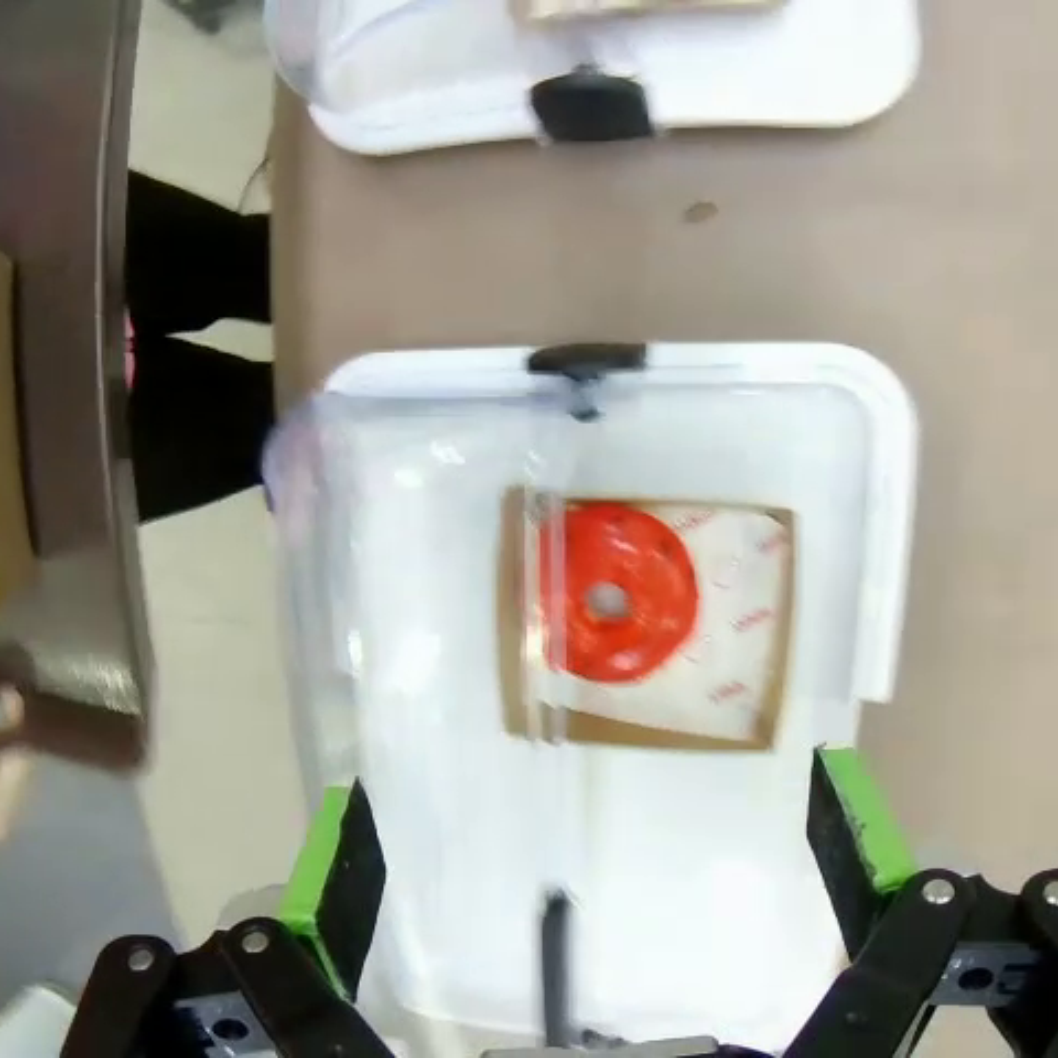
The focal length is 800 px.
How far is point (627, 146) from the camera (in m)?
0.366
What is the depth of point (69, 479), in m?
0.265
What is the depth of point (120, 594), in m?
0.274
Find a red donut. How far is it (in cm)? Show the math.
Location: (627, 605)
Opposite edges: (619, 503), (619, 682)
Apparent size = 682 − 503 = 179 px
Physical size ≈ 9.1 cm
Distance from the camera = focal length × physical size ÷ apparent size = 800 × 9.1 ÷ 179 = 40.7 cm
